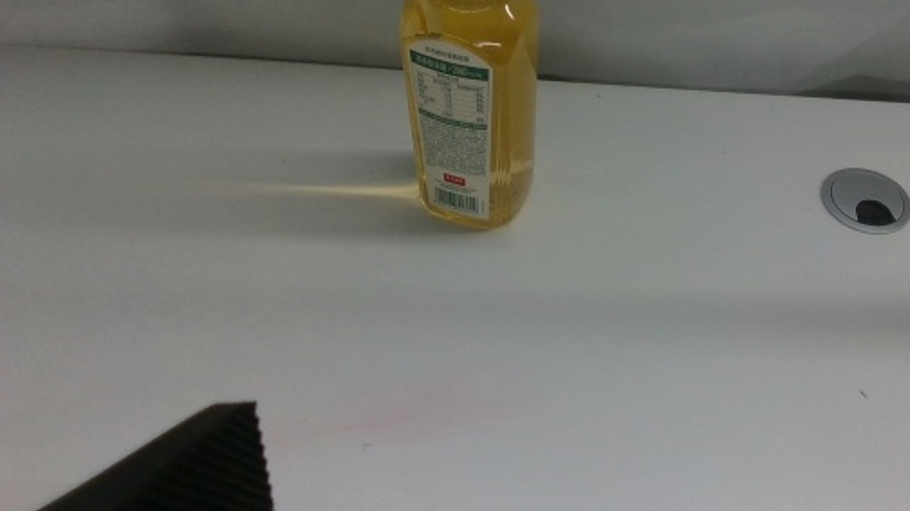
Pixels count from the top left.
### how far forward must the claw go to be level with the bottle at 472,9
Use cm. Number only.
28.5

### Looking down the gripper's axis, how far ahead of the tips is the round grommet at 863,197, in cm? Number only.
39.2

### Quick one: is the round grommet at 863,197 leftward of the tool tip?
nope

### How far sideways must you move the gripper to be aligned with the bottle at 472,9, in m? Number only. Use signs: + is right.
-0.055

